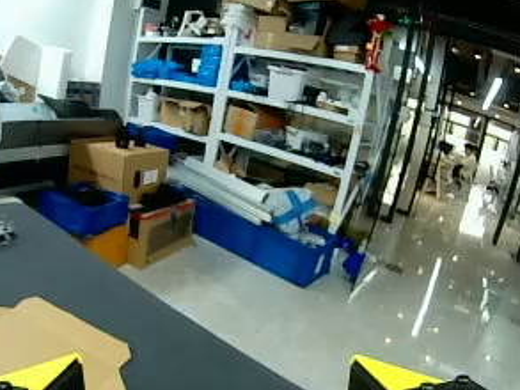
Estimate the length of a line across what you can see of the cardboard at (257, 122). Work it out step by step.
Physical size ≈ 47.8 cm
Edges: (226, 122), (286, 122)
Size in pixels = 286 − 226 = 60 px
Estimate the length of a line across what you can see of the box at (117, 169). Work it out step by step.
Physical size ≈ 59.1 cm
Edges: (70, 161), (163, 177)
Size in pixels = √((163 − 70)² + (177 − 161)²) = 94 px
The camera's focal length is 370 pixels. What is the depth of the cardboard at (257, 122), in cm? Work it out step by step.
Depth = focal length × physical size / size in pixels = 370 × 47.8 / 60 = 294.8 cm
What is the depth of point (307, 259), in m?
2.21
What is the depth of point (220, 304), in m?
1.97
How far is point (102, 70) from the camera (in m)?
3.30
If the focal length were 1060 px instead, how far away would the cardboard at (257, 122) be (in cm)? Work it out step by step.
Depth = focal length × physical size / size in pixels = 1060 × 47.8 / 60 = 844.5 cm
